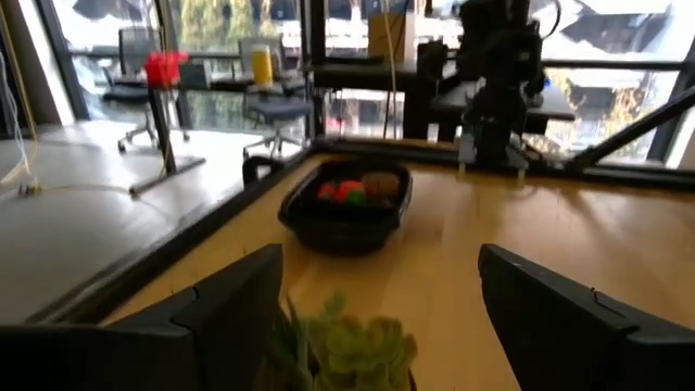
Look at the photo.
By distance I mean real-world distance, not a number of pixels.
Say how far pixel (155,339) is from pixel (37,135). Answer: 4972 millimetres.
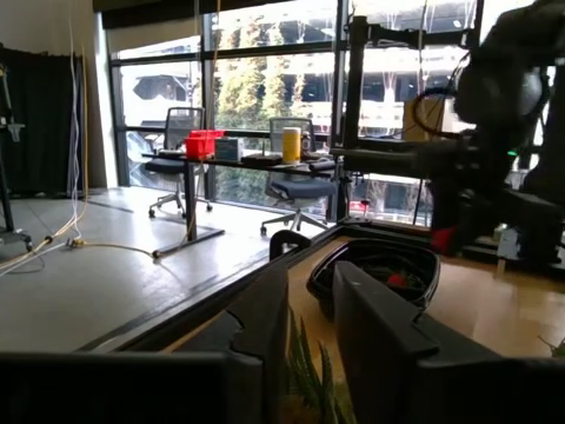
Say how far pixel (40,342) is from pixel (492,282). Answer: 1876 millimetres.
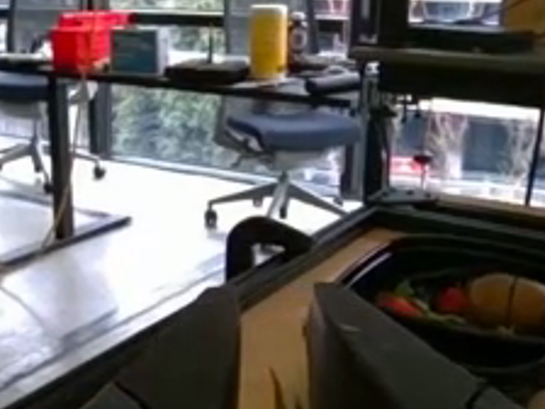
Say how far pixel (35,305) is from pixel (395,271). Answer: 2056 millimetres.
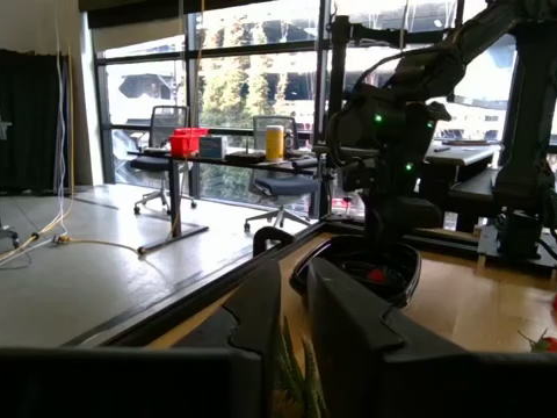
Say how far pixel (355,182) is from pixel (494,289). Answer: 287 millimetres.
